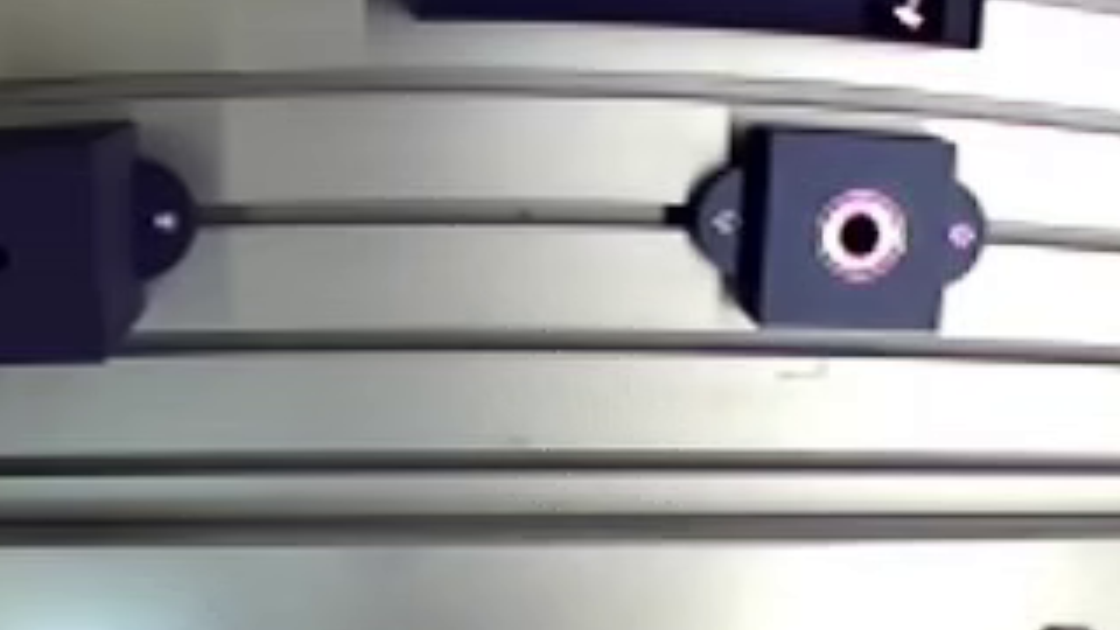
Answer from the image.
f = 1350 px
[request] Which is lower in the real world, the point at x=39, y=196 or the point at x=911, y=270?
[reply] The point at x=911, y=270 is lower.
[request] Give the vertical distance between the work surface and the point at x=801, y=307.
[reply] It's 2.4 cm up.
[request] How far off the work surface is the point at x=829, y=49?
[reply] Its height is 0.0 cm.
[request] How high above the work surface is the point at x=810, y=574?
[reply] Its height is 0.0 cm.
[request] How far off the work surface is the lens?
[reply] The camera is at 50.3 cm.
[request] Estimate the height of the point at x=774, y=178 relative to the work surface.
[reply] Its height is 2.5 cm.
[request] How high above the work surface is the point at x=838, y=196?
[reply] It's 2.4 cm up.
